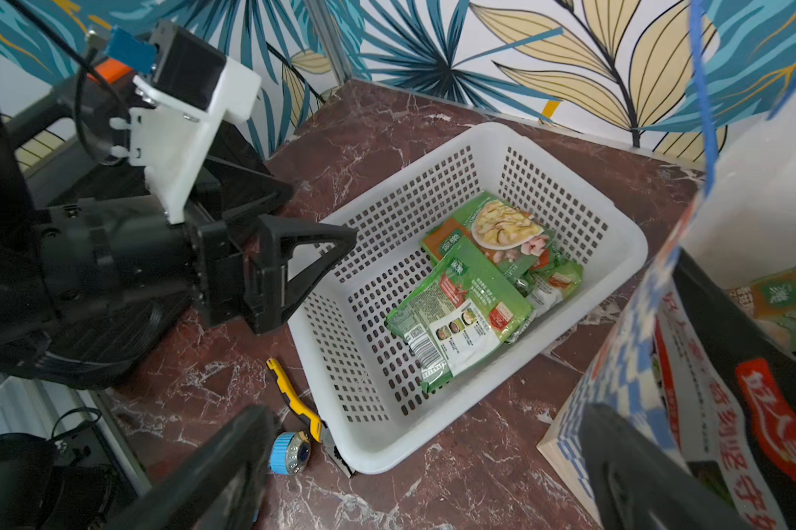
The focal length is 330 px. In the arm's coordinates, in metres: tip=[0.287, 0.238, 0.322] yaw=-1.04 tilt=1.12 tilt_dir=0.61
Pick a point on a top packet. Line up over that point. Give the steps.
Top packet: at (462, 312)
Where the gripper would land: (475, 480)
Offset right in the image ≈ -0.001 m
Offset up in the image ≈ 0.156 m
Image right, in the arm's axes = (cos(yaw), sin(yaw)) = (cos(-1.04), sin(-1.04)) = (0.506, -0.862)
Image up, in the arm's axes = (-sin(yaw), cos(yaw)) = (0.862, 0.506)
Move = offset right × image right + offset up × image up = -0.001 × (0.506, -0.862) + 0.156 × (0.862, 0.506) = (0.134, 0.080) m
Goal = tip + move = (0.287, 0.238) + (0.134, 0.080) = (0.421, 0.318) m
Length of the move = √(0.134² + 0.080²) = 0.156 m
Lined up before the move (within 0.02 m)? 0.156 ≥ 0.02, so no
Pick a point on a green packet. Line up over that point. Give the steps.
Green packet: at (795, 309)
Where the gripper would land: (475, 480)
Offset right in the image ≈ 0.270 m
Offset up in the image ≈ 0.101 m
Image right, in the arm's axes = (cos(yaw), sin(yaw)) = (cos(-1.04), sin(-1.04)) = (0.506, -0.862)
Image up, in the arm's axes = (-sin(yaw), cos(yaw)) = (0.862, 0.506)
Move = offset right × image right + offset up × image up = 0.270 × (0.506, -0.862) + 0.101 × (0.862, 0.506) = (0.224, -0.182) m
Goal = tip + move = (0.287, 0.238) + (0.224, -0.182) = (0.511, 0.056) m
Length of the move = √(0.224² + (-0.182)²) = 0.289 m
Lined up before the move (within 0.02 m)? 0.289 ≥ 0.02, so no
